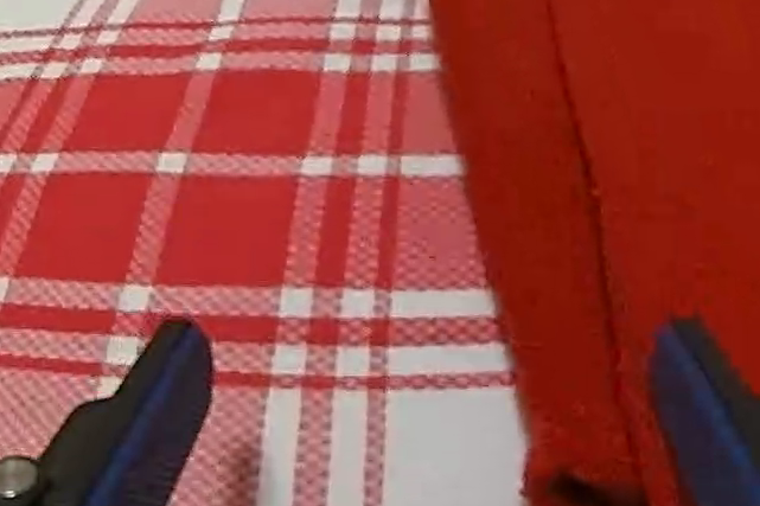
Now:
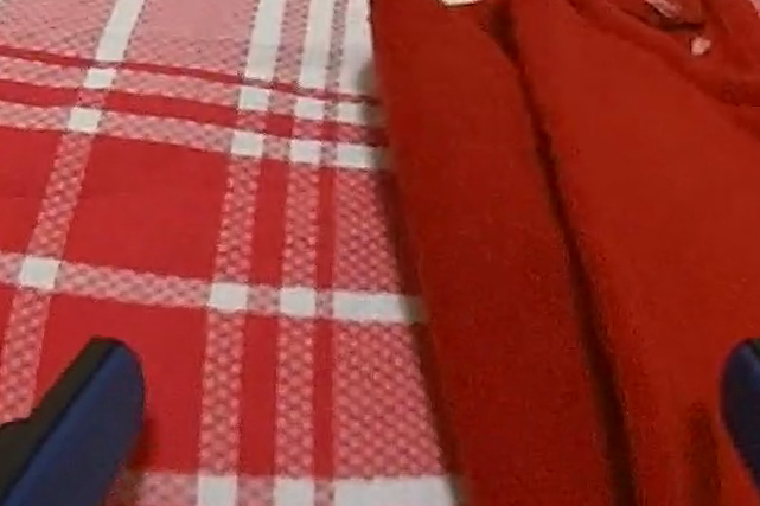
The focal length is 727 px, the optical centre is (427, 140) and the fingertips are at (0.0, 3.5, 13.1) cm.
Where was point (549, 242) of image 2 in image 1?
[573, 109]
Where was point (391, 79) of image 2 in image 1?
[436, 1]
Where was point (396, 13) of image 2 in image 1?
out of view
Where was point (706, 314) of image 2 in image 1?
[730, 165]
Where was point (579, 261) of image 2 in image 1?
[600, 123]
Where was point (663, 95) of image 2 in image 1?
out of view
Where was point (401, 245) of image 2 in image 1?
[454, 121]
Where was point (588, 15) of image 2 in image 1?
out of view
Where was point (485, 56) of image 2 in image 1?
out of view
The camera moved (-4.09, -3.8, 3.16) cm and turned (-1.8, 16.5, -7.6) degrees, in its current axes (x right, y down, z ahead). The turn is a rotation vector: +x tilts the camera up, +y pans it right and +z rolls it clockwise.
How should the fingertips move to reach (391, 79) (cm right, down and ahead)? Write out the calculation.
Match in image 1: (436, 1)
Lens distortion: small
Without the rotation = (436, 1) rotated by (1.8, -16.5, 7.6) degrees = (243, -40)
Disparity in x = 243 - 391 = -148 px
Pixels from centre = 243 - 427 = -184 px
Depth = (focal length * move right - pixels from centre * move ahead) / disparity = (727 * (-4.09) - (-184) * 3.16) / (-148) = (-2973.43 - (-581.44)) / (-148) = -2391.99 / (-148) = 16.2 cm
Right of the camera = (x - centre x) * depth / focal length = (391 - 427) * 16.2 / 727 = -0.8 cm
Down from the camera = (y - centre y) * depth / focal length = (79 - 140) * 16.2 / 727 = -1.4 cm
Offset = (right, down, depth) - fingertips = (-0.8, -1.4, 16.2) - (0.0, 3.5, 13.1) = (-0.8, -4.9, 3.1) cm
Would closing now pinch that exact spot? no
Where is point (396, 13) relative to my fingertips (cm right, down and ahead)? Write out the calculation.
Match in image 1: out of view, so can't triangulate
Depth by eye ≈ 16.9 cm
Right of the camera = (x - centre x) * depth / focal length = (396 - 427) * 16.9 / 727 = -0.7 cm
Down from the camera = (y - centre y) * depth / focal length = (13 - 140) * 16.9 / 727 = -3.0 cm
Offset = (right, down, depth) - fingertips = (-0.7, -3.0, 16.9) - (0.0, 3.5, 13.1) = (-0.7, -6.5, 3.8) cm
Would closing now pinch that exact spot? no
